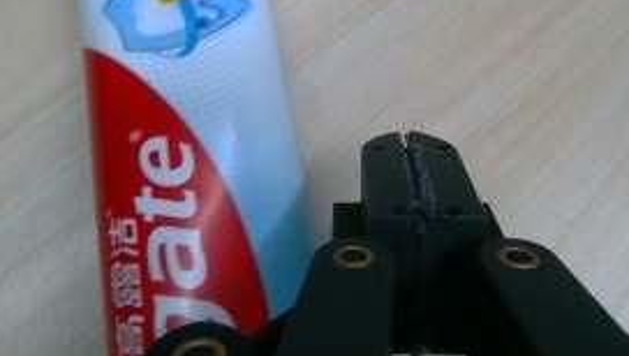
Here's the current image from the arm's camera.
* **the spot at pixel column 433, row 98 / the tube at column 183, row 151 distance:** 0.07 m.
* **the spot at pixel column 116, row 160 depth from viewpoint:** 0.10 m.
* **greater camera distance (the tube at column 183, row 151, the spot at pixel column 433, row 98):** The spot at pixel column 433, row 98.
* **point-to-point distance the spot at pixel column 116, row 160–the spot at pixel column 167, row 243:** 0.02 m.
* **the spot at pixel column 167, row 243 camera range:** 0.10 m.
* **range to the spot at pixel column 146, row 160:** 0.10 m.
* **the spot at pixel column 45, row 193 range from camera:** 0.12 m.
